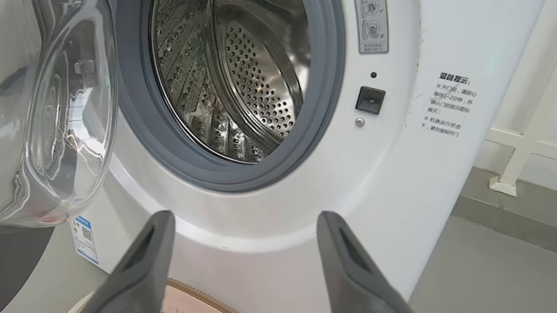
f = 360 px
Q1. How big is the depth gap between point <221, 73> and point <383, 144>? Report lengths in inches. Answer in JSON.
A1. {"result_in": 16.1}

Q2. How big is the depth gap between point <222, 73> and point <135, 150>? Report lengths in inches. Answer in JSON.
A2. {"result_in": 9.5}

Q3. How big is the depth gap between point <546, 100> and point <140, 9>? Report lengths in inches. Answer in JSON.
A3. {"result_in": 19.5}

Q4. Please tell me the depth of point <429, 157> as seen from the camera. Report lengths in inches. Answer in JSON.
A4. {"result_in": 12.5}

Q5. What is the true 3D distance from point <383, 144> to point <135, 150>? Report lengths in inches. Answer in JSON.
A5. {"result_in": 13.9}

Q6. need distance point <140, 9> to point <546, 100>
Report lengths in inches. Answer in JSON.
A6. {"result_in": 38.8}

